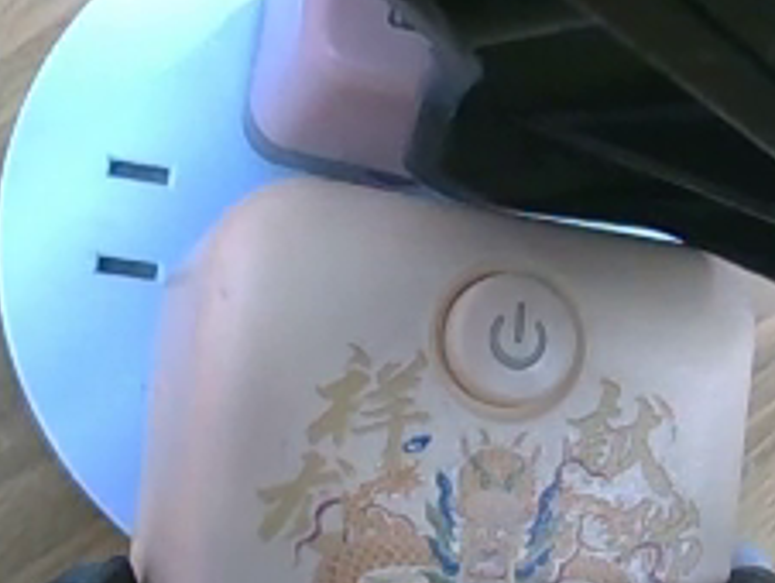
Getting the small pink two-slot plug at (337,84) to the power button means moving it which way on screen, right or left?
right
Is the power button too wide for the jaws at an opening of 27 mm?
no
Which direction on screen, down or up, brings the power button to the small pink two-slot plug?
up
